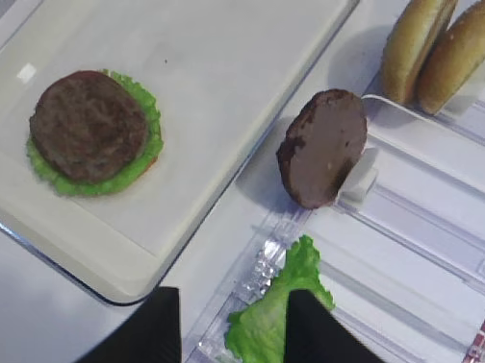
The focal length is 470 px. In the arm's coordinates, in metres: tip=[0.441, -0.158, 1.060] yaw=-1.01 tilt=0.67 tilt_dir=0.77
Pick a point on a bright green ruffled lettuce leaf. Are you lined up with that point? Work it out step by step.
Bright green ruffled lettuce leaf: pixel (272, 310)
Where the gripper would land if lowered straight down: (287, 337)
Offset right in the picture ~ -0.006 m
Offset up in the picture ~ 0.015 m
Picture right, in the arm's axes = (cos(yaw), sin(yaw)) = (cos(-1.01), sin(-1.01)) = (0.532, -0.847)
Picture up, in the arm's axes = (-sin(yaw), cos(yaw)) = (0.847, 0.532)
Move = offset right * picture right + offset up * picture up = -0.006 * (0.532, -0.847) + 0.015 * (0.847, 0.532) = (0.010, 0.013) m
Goal = tip + move = (0.441, -0.158) + (0.010, 0.013) = (0.451, -0.145) m
Distance to move = sqrt(0.010**2 + 0.013**2) = 0.016 m
Lined up (within 0.02 m)? 0.016 < 0.02, so yes
